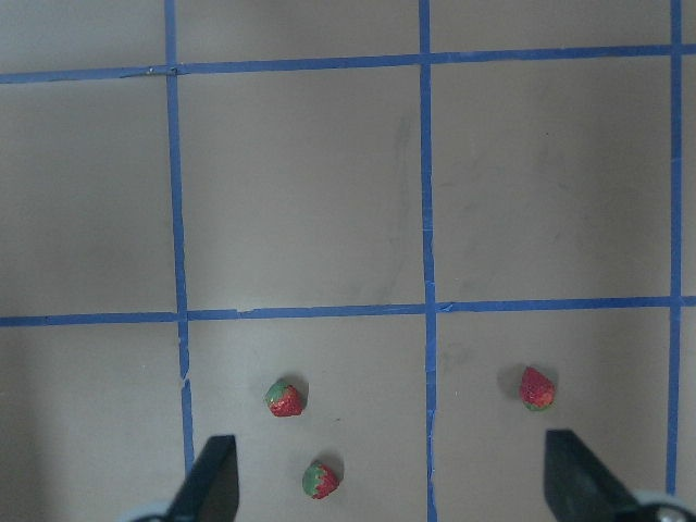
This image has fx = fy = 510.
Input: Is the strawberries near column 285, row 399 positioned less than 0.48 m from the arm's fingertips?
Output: Yes
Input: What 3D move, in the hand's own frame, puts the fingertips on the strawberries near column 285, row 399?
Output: Left by 0.075 m, down by 0.103 m, forward by 0.302 m
